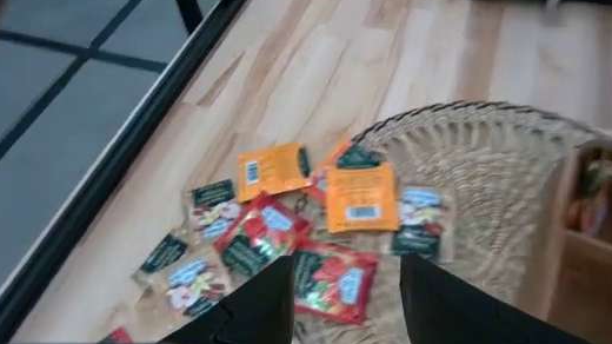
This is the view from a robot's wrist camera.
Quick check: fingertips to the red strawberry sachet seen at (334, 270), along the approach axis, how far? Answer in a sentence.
That'd be 19.9cm.
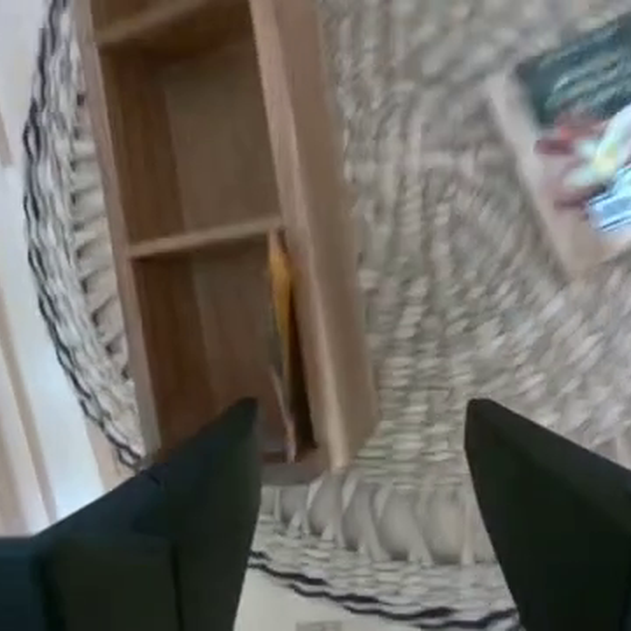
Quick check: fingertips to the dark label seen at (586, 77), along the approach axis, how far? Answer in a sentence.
That'd be 11.0cm.
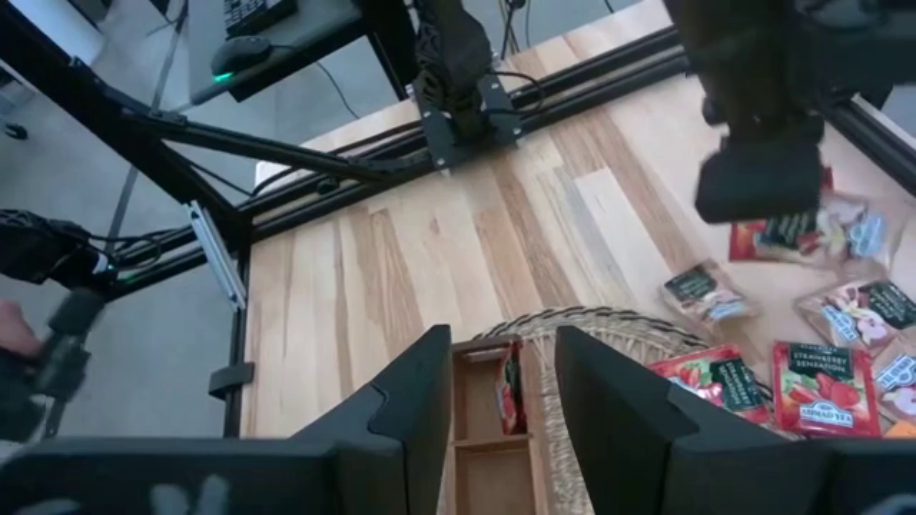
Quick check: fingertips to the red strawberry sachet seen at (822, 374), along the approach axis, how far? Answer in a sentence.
That'd be 22.0cm.
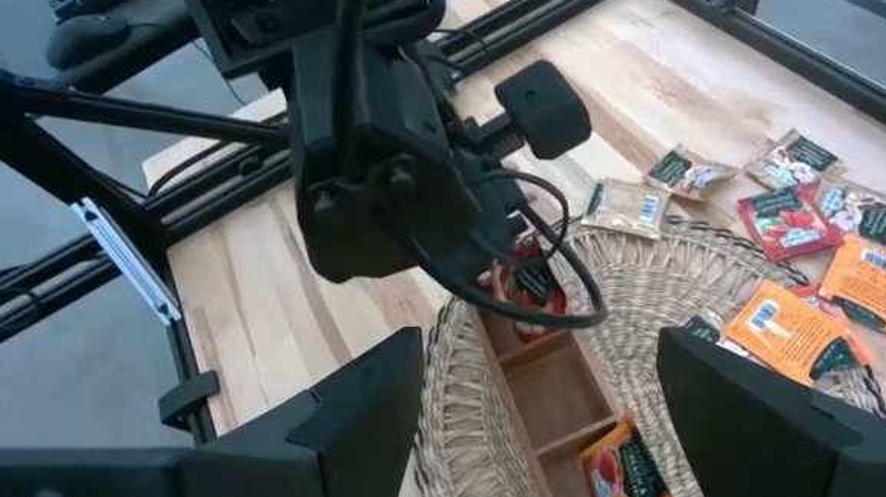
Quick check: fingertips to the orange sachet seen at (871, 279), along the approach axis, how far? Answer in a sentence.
That'd be 29.2cm.
